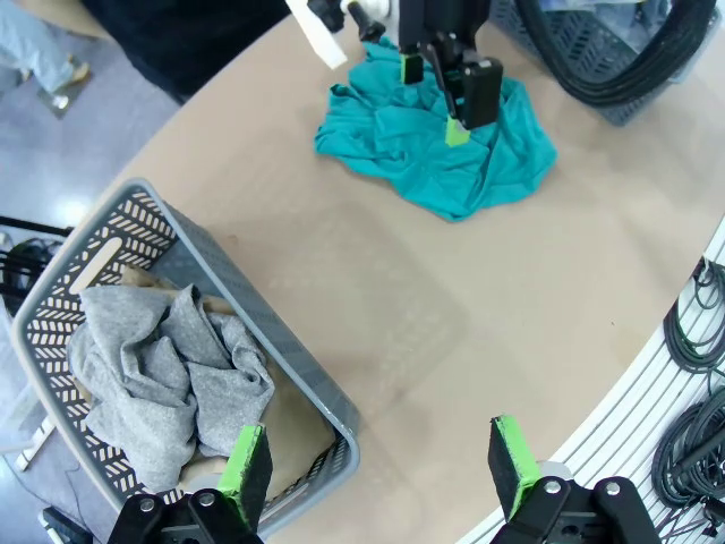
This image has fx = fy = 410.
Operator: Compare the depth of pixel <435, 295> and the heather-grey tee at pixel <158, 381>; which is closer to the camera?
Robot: The heather-grey tee at pixel <158, 381>
